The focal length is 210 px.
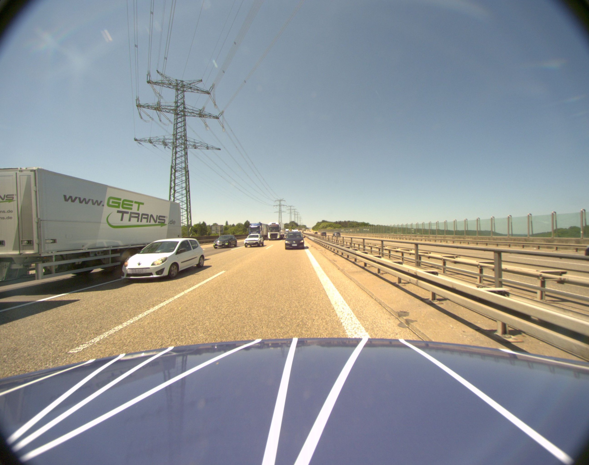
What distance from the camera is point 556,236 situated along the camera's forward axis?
63.5ft

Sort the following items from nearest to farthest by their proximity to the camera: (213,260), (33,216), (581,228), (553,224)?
(33,216)
(213,260)
(581,228)
(553,224)

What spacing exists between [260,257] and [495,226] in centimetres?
2954

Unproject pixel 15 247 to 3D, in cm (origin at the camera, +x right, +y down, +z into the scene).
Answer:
(-775, 34, 573)

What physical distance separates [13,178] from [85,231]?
2.08m

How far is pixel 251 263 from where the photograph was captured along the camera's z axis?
11611mm

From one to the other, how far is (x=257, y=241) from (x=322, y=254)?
11464mm

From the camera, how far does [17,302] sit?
18.8 ft

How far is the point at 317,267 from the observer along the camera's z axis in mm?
9411

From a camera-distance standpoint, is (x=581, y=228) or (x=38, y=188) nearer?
(x=38, y=188)

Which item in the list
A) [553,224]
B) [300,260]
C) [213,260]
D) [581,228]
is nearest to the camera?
[300,260]

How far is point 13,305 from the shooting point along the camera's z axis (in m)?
5.59

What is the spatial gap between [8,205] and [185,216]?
236 ft

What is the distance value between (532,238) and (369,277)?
85.3 feet

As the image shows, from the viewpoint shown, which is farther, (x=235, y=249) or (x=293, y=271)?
(x=235, y=249)

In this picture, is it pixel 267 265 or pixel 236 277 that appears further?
pixel 267 265

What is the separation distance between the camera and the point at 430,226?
123ft

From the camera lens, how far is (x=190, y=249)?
9216mm

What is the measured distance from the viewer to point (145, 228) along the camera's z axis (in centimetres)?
1004

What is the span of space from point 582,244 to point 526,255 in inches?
293

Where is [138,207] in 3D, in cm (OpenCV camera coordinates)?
(-731, -129, 964)

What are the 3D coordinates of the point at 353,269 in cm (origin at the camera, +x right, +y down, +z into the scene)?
(234, 140, 833)

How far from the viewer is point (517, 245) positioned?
22519mm
